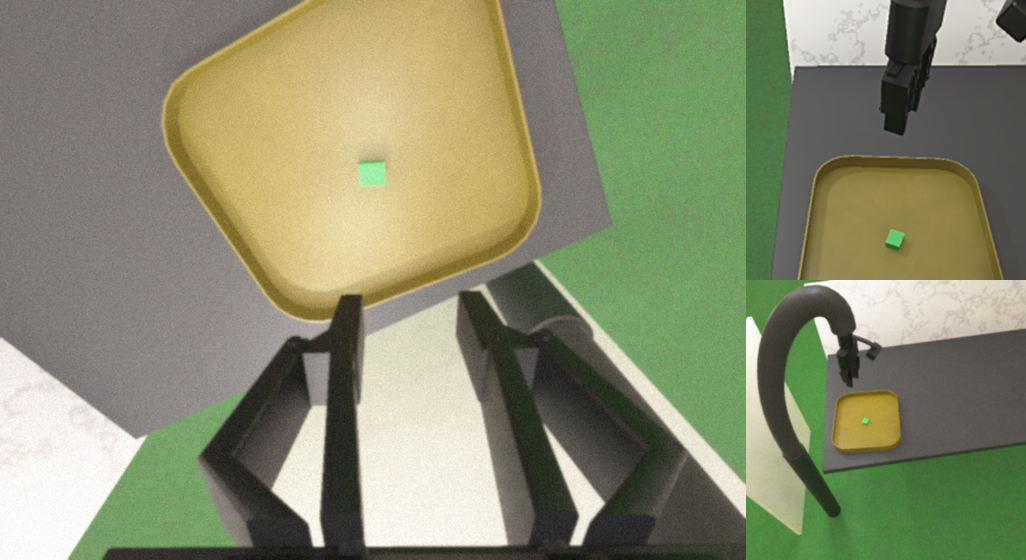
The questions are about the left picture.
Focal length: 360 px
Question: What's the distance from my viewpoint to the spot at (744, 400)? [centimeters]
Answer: about 150.9 centimeters

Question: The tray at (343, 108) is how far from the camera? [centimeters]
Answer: about 34.7 centimeters

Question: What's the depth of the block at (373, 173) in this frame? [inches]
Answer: about 14.3 inches

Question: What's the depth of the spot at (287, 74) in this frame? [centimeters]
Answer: about 33.3 centimeters

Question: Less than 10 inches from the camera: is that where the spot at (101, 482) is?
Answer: no

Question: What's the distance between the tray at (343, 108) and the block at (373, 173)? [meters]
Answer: about 0.065 meters

